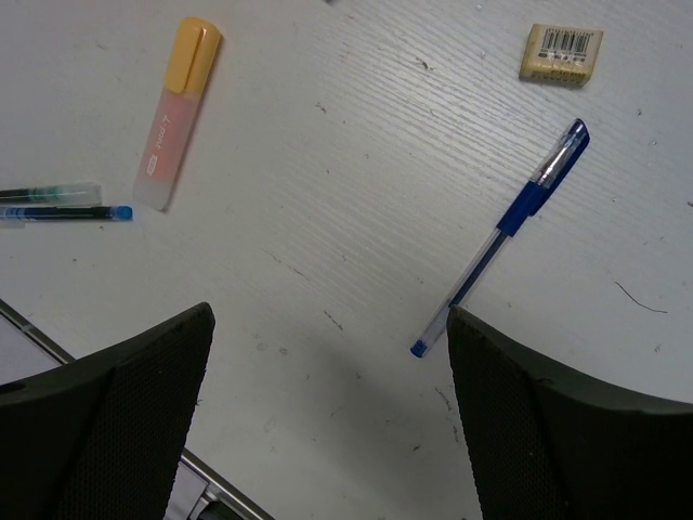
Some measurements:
### Camera distance of the barcode?
7.9 inches

### For alignment with the barcode, is a rightward move of the end effector required?
Yes

### how much further does the gripper need to advance to be level with the blue pen at (574, 141)
3.9 inches

### Exercise: find the lateral displacement from the fingertips to the blue pen at (574, 141).
Right by 4.7 inches

